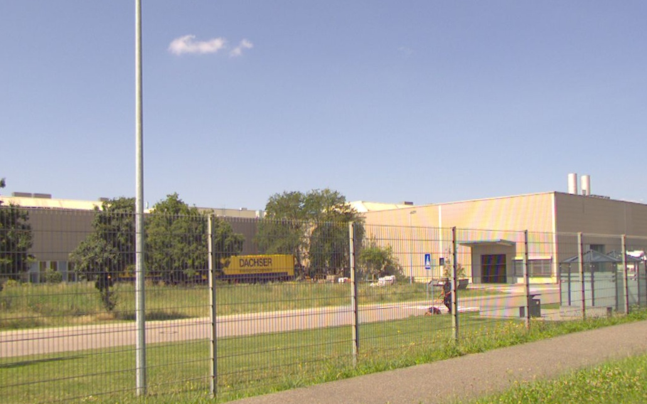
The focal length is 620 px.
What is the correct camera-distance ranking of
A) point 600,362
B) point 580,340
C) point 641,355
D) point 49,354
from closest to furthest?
point 600,362 → point 641,355 → point 580,340 → point 49,354

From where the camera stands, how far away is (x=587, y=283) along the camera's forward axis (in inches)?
567

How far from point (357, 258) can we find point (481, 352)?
2516mm

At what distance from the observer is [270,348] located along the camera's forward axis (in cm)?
1598

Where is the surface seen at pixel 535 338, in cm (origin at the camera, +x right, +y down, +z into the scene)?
(374, 235, 1151)

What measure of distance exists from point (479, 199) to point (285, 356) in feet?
232

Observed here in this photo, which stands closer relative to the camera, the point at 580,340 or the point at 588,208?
the point at 580,340

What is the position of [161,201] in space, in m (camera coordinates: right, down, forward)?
(-15.98, -0.14, 59.93)

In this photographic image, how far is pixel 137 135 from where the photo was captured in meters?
9.64

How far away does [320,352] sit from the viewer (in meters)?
14.8

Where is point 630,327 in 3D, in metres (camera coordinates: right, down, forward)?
(6.11, 2.46, 13.20)

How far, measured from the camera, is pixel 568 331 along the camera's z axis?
40.5 ft

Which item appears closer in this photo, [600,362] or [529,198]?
[600,362]

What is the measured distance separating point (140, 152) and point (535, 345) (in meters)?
7.05

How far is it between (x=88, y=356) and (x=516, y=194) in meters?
70.2

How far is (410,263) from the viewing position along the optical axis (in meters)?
9.91

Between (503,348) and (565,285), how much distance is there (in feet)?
13.5

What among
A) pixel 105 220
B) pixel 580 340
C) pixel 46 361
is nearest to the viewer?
pixel 580 340

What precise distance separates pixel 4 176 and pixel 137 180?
25.7 m

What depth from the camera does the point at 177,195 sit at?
198 ft

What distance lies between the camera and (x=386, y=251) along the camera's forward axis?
9.47 meters

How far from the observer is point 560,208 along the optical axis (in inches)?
2967

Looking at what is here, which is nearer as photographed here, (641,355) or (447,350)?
(641,355)
